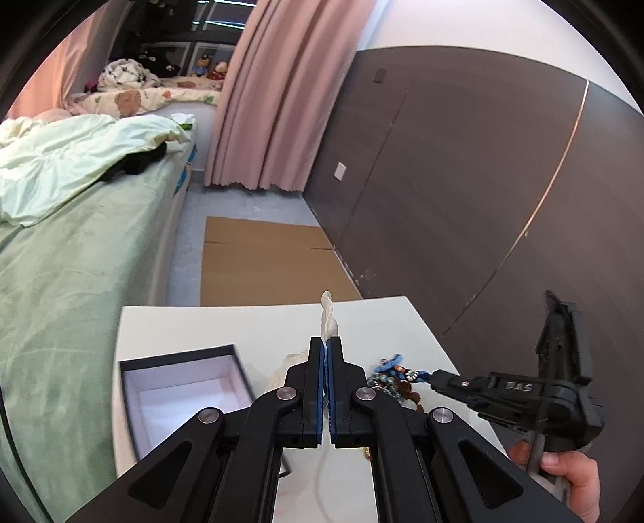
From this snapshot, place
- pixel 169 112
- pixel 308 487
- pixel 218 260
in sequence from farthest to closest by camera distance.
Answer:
pixel 169 112 → pixel 218 260 → pixel 308 487

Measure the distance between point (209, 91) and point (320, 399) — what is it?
1709mm

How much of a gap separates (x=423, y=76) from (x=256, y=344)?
3.783 ft

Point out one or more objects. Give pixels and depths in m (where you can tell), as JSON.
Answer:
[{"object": "white table", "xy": [241, 326], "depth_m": 0.275}, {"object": "dark wall", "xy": [463, 193], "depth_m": 0.677}, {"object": "clear plastic bag", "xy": [326, 318]}]

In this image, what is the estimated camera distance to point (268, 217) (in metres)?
1.426

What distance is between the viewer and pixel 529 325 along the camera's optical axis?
0.458 meters

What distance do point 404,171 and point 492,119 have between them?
42.5cm

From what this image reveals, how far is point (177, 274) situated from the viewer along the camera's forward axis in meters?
0.858

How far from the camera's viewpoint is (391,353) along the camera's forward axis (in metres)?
0.315

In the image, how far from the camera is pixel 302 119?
1384mm

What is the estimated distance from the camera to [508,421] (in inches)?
6.33

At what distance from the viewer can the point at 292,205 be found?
166.6cm

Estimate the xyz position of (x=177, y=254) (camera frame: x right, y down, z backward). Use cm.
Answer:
(-62.3, -4.2, -94.5)

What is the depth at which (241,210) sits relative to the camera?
54.81 inches

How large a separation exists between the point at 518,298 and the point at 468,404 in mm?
487

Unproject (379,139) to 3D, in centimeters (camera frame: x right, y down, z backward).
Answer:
(26.6, -58.1, -105.9)

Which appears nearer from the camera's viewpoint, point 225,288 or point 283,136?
point 225,288
